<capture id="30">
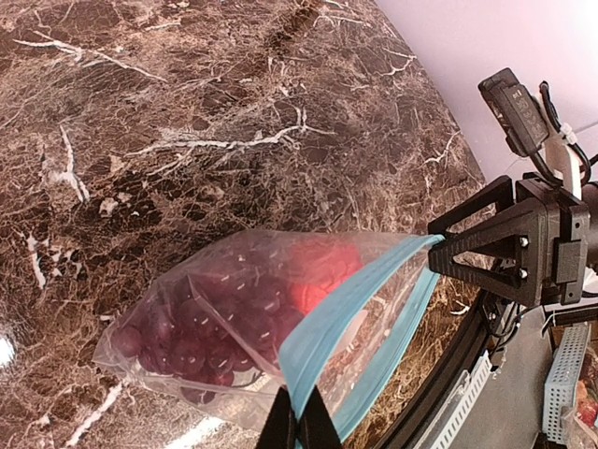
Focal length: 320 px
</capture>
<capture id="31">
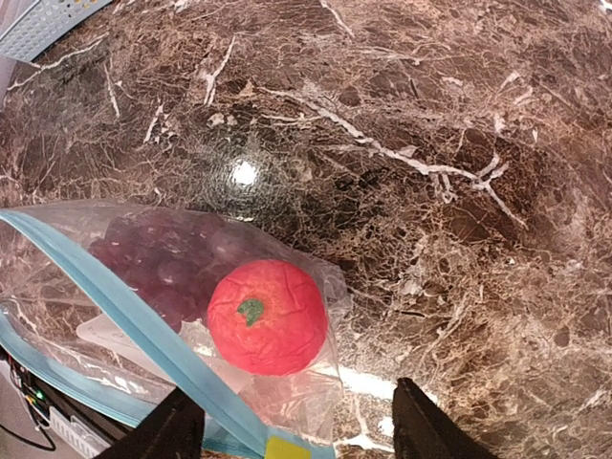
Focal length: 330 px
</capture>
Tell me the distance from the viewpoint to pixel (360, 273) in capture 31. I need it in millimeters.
227 mm

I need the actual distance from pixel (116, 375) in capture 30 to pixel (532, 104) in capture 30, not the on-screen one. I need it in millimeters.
324 mm

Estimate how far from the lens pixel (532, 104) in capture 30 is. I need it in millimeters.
144 mm

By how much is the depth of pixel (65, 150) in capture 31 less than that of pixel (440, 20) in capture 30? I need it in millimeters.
203 mm

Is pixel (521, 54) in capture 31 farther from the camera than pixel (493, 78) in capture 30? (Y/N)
Y

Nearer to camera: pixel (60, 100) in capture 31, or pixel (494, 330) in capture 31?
pixel (494, 330) in capture 31

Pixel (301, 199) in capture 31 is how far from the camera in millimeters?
239 mm

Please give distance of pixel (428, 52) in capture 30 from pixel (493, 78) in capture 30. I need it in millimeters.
524 mm

